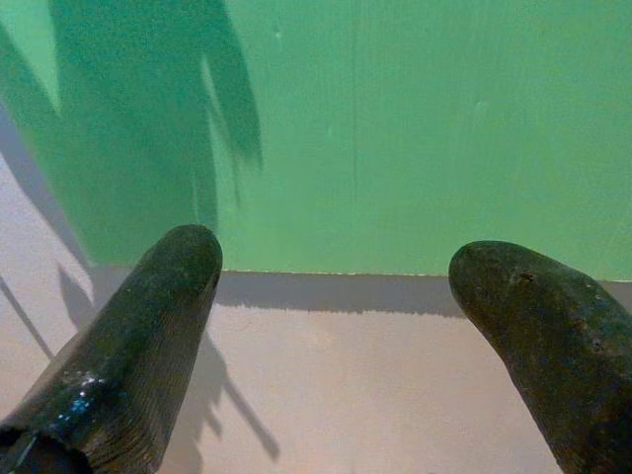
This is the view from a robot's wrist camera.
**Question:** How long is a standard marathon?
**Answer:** About 42.2 kilometres

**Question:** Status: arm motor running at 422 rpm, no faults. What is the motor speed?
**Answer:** 422 rpm

**Question:** Depth to the point at (190, 61), please. I need it in m. No need to be exact.
**Answer:** 0.16

**Question:** Is it more than 0.3 m from the camera to the point at (598, 221)? Answer yes or no.
**Answer:** No.

**Question:** From the green panel at (395, 118), how far is the point at (592, 193) (m)? No need to be exact.
**Answer:** 0.09

**Question:** Estimate the distance from the camera to the green panel at (395, 118). I need it in m. No need to be exact.
**Answer:** 0.16

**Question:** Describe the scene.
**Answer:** Two dark, rounded gripper fingers reach in from the lower corners of the view. Beyond them is a flat green surface with a straight lower edge, next to a pale surface. Shadows fall across the left side and along the green edge.

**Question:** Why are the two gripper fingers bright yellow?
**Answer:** The two gripper fingers are actually dark, nearly black, not bright yellow.

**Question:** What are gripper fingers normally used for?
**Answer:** Grasping and holding objects

